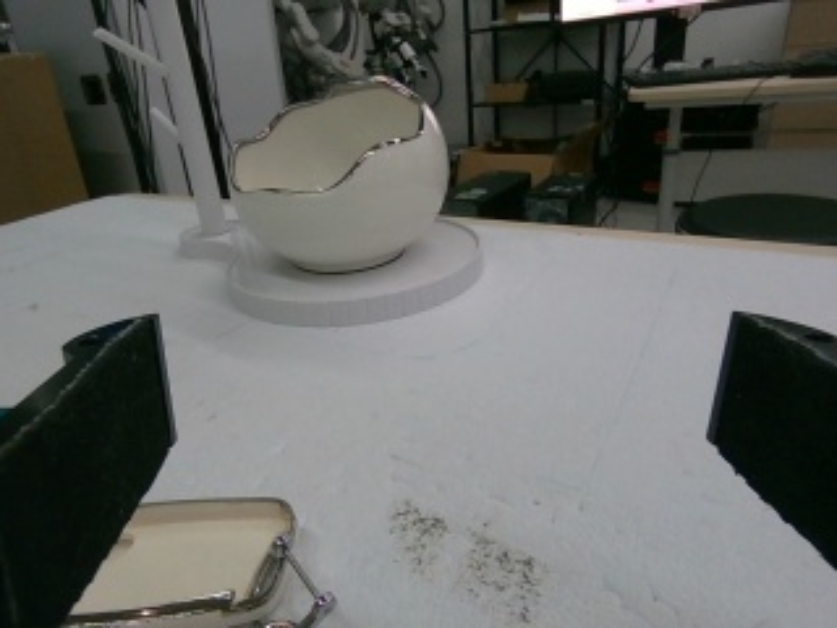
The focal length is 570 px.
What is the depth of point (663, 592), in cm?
14.5
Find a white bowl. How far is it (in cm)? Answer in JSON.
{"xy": [320, 147], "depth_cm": 38.7}
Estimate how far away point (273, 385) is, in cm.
25.9
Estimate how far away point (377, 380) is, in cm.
25.4
